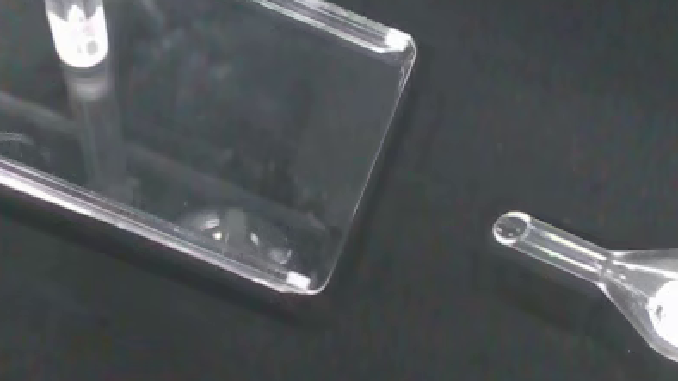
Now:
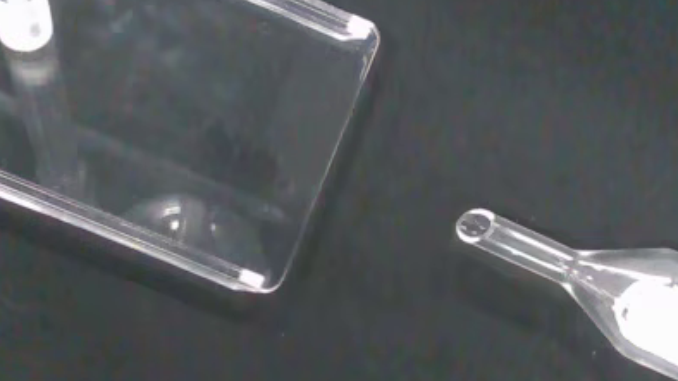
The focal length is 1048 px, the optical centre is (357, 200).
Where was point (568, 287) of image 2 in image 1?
[603, 286]
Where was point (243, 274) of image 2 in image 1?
[290, 277]
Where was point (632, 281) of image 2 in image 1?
[665, 280]
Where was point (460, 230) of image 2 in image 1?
[496, 232]
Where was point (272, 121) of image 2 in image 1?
[315, 131]
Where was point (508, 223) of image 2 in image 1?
[543, 225]
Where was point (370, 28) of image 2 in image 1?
[408, 40]
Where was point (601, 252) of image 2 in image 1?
[634, 252]
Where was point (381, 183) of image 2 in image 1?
[419, 189]
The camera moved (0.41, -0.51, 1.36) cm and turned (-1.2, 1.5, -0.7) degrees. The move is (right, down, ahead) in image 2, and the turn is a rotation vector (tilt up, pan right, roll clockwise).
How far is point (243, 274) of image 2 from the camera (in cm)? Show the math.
Same point in image 1: (290, 277)
Lens distortion: small
With the camera's turn undone = (290, 277) rotated by (1.2, -1.5, 0.7) degrees = (262, 254)
Shift in y = 254 - 274 = -20 px
Pixels from centre = 254 - 200 = 54 px
Depth = (focal length * move down - pixels from centre * move ahead) / shift = (1048 * (-0.51) - 54 * 1.36) / (-20) = (-534.48 - 73.44) / (-20) = -607.92 / (-20) = 30.4 cm
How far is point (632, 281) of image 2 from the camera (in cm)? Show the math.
Same point in image 1: (665, 280)
Lens distortion: small
With the camera's turn undone = (665, 280) rotated by (1.2, -1.5, 0.7) degrees = (634, 261)
Shift in y = 261 - 281 = -20 px
Pixels from centre = 261 - 200 = 61 px
Depth = (focal length * move down - pixels from centre * move ahead) / shift = (1048 * (-0.51) - 61 * 1.36) / (-20) = (-534.48 - 82.96) / (-20) = -617.44 / (-20) = 30.9 cm
